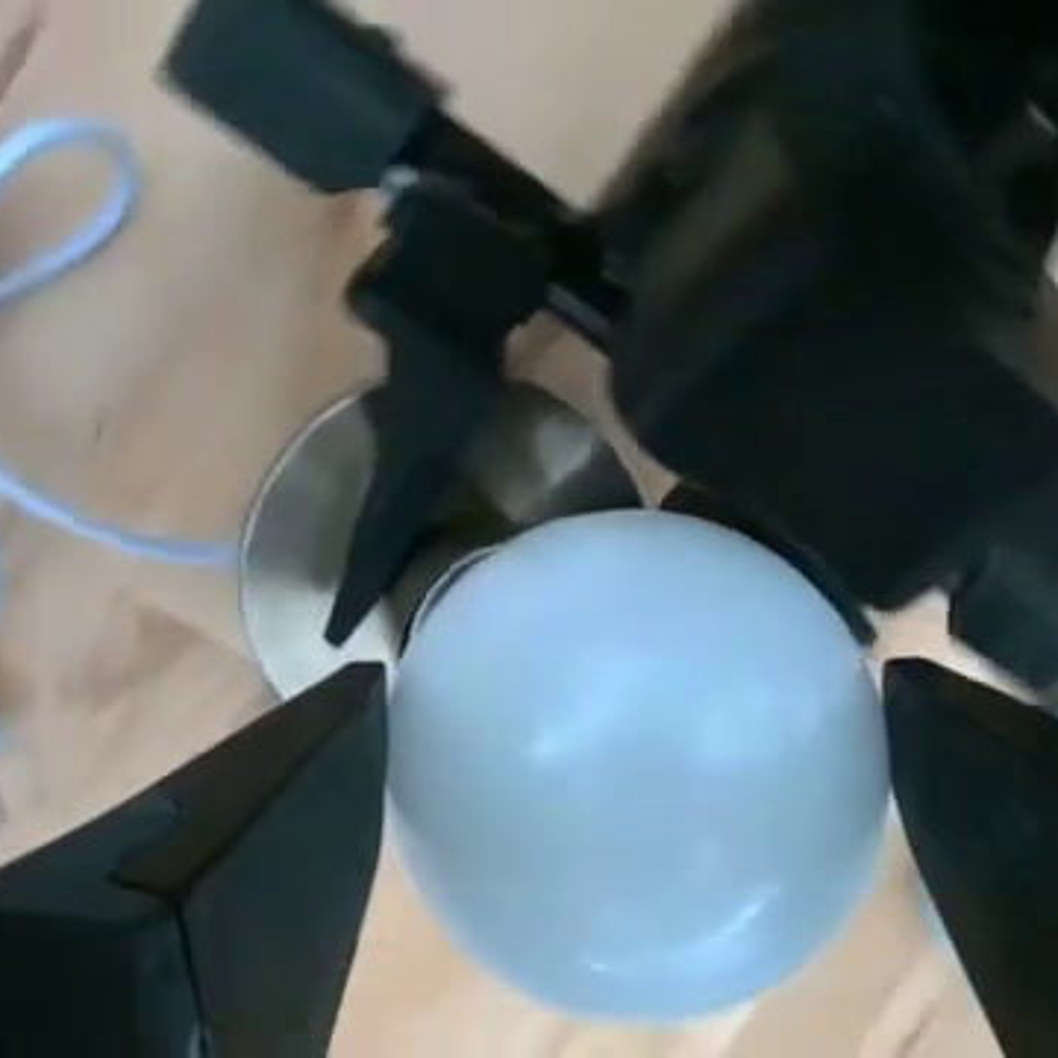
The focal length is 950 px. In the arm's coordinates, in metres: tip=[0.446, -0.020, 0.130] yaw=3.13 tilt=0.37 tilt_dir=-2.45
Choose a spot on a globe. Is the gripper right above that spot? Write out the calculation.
Globe: at (630, 747)
Where the gripper would land: (643, 697)
Offset right in the image ≈ -0.007 m
Offset up in the image ≈ 0.000 m
Image right, in the arm's axes = (cos(yaw), sin(yaw)) = (cos(3.13), sin(3.13)) = (-1.000, 0.012)
Image up, in the arm's axes = (-sin(yaw), cos(yaw)) = (-0.012, -1.000)
Move = offset right × image right + offset up × image up = -0.007 × (-1.000, 0.012) + 0.000 × (-0.012, -1.000) = (0.007, 0.000) m
Goal = tip + move = (0.446, -0.020) + (0.007, 0.000) = (0.453, -0.020) m
Length of the move = √(0.007² + 0.000²) = 0.007 m
Lined up (within 0.02 m)? 0.007 < 0.02, so yes
